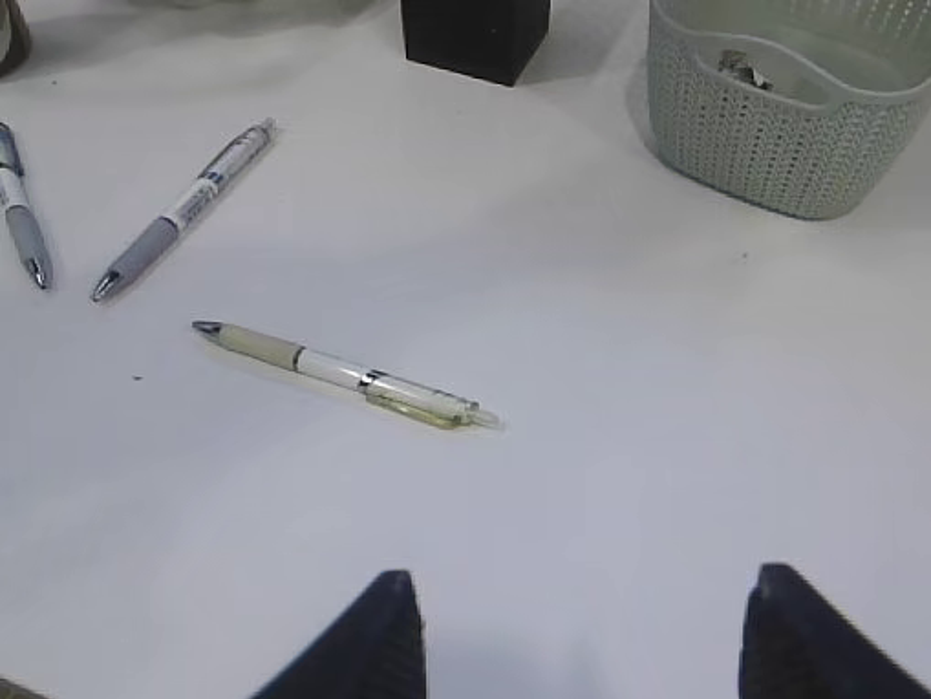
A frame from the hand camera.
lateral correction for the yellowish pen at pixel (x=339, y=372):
Left
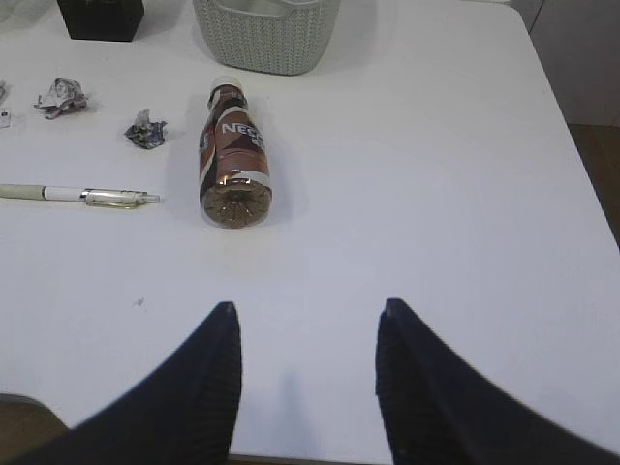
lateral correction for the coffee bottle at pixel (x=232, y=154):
Left
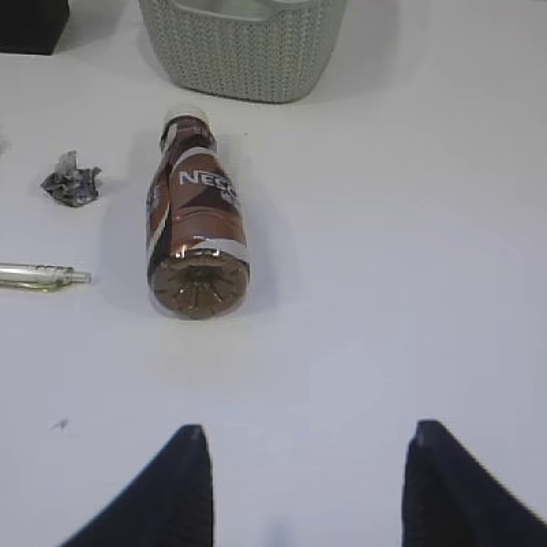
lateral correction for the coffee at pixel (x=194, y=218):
Left
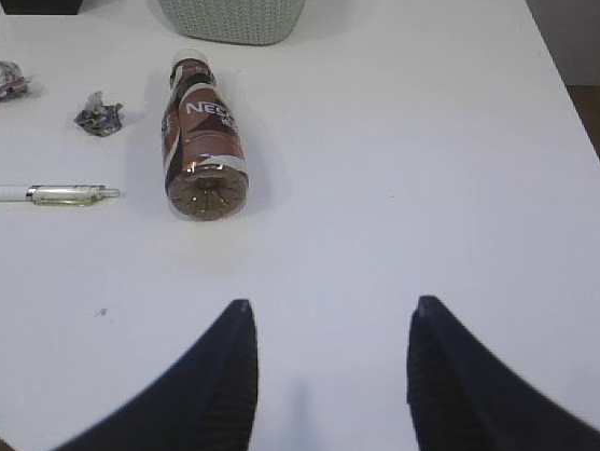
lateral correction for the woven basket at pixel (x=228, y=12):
Left
